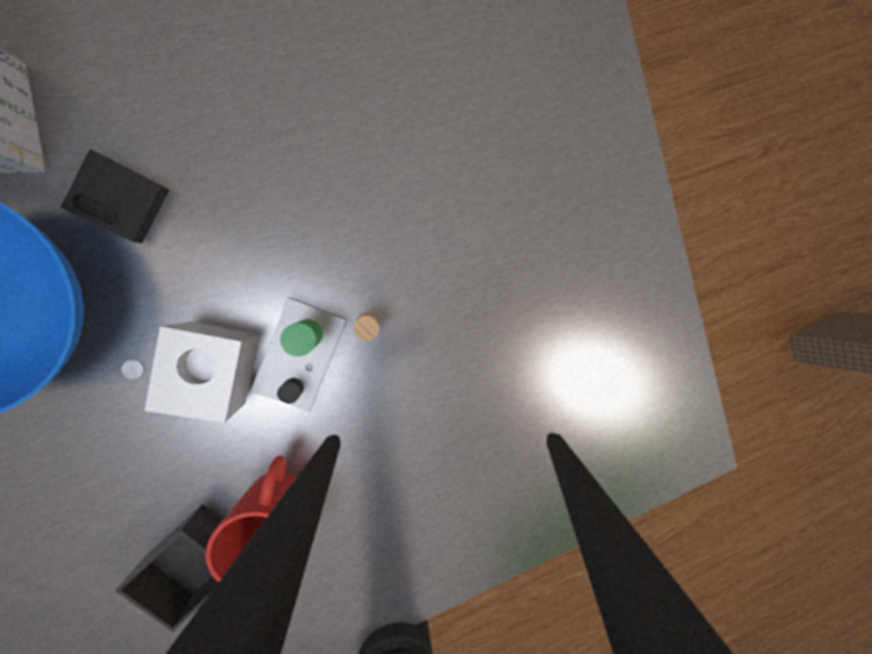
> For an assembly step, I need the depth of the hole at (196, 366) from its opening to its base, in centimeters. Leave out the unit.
1.7
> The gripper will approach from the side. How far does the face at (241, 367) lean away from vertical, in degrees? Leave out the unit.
1
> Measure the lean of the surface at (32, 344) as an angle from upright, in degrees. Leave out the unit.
81
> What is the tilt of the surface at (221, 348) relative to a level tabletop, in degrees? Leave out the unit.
0
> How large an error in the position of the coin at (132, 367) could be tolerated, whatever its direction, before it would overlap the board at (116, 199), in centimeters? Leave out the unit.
11.2
